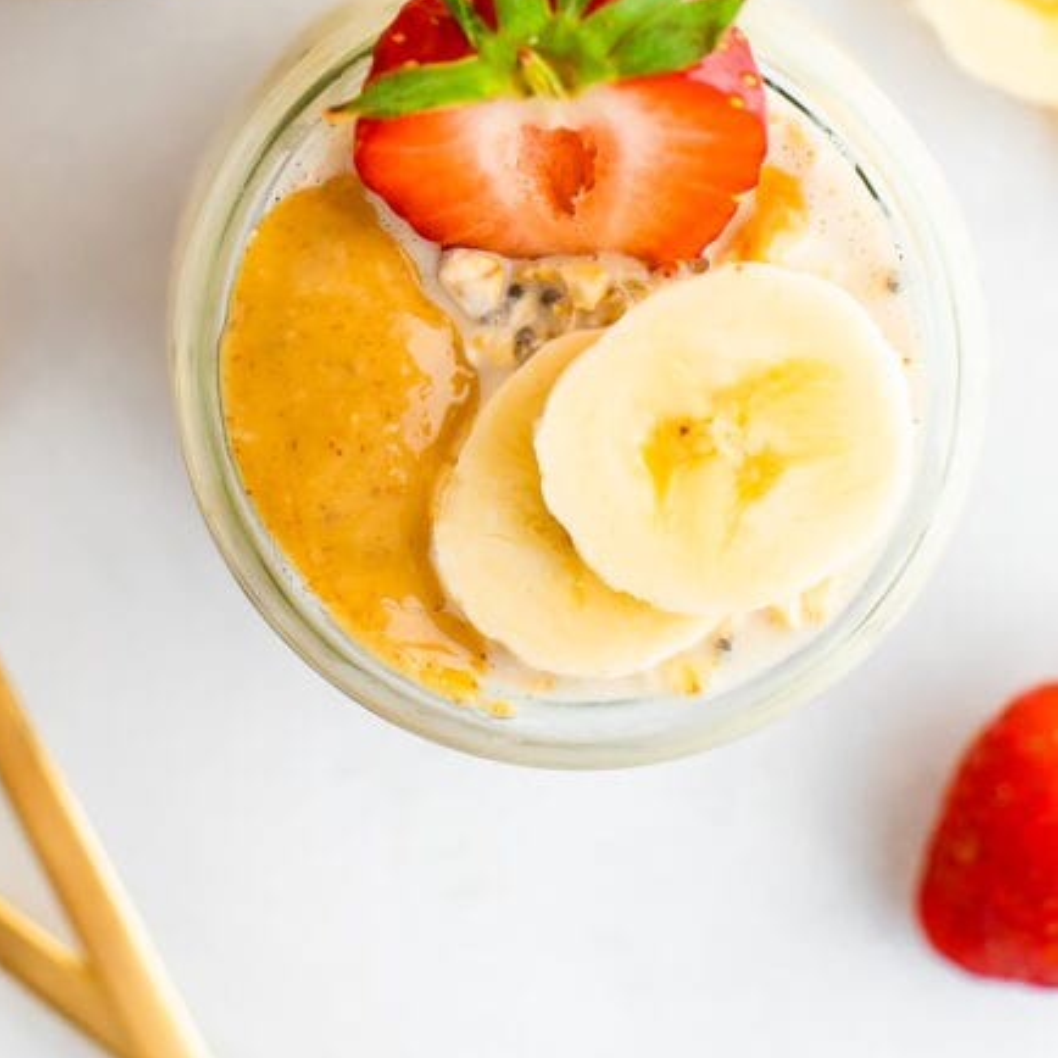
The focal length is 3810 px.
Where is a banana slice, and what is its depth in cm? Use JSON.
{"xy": [727, 442], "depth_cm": 35.7}
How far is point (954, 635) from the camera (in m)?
0.419
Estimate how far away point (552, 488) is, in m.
0.350
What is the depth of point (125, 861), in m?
0.424
